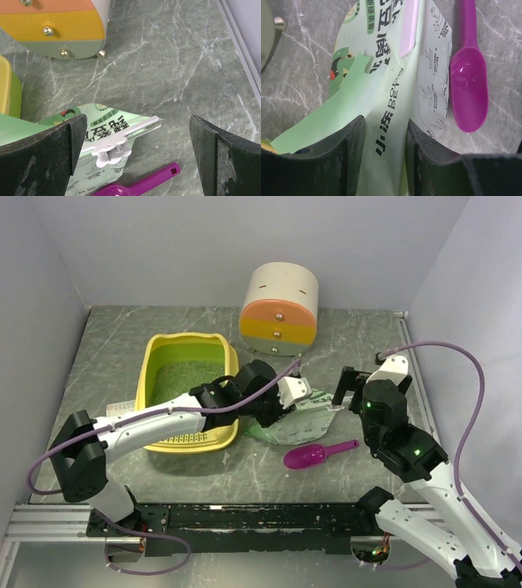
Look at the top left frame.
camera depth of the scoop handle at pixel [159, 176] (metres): 0.343
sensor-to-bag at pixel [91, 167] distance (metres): 0.304
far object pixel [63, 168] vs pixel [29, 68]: pixel [29, 68]
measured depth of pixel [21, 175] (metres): 0.077
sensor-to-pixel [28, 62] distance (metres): 0.539
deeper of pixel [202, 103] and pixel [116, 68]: pixel [116, 68]
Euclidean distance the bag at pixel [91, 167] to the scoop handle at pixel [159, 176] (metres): 0.135
